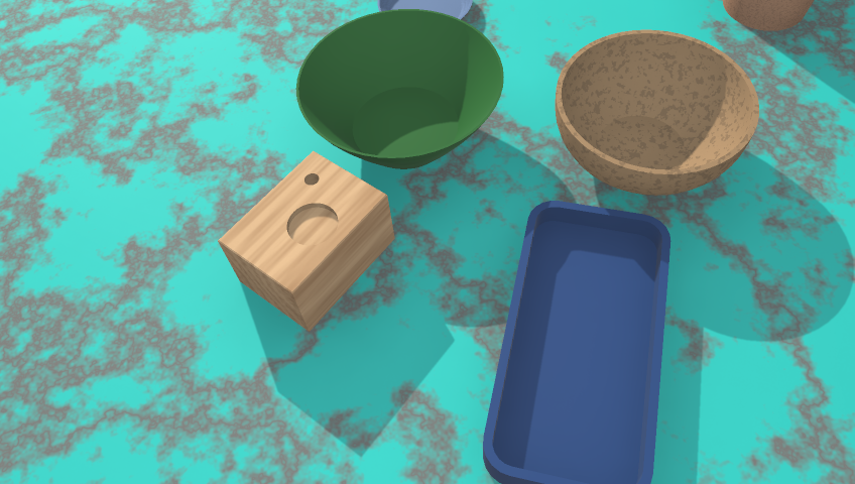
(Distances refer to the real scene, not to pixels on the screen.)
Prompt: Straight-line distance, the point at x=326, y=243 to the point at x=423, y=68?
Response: 12.9 cm

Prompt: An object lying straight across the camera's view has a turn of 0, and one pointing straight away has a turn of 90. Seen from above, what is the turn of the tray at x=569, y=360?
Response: 76°

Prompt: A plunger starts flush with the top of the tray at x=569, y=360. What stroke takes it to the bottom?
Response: 1.1 cm

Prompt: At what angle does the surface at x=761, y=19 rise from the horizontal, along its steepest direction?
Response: 84°

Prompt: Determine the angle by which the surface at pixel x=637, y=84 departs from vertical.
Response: 44°

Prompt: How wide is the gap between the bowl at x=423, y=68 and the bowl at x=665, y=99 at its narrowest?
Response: 2.5 cm

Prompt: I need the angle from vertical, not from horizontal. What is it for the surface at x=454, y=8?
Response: 90°

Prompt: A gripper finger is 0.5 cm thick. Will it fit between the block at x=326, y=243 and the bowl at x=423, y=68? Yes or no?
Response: yes

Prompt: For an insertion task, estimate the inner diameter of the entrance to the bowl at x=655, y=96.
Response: 8.5 cm

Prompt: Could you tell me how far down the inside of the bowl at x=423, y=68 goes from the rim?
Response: 3.3 cm

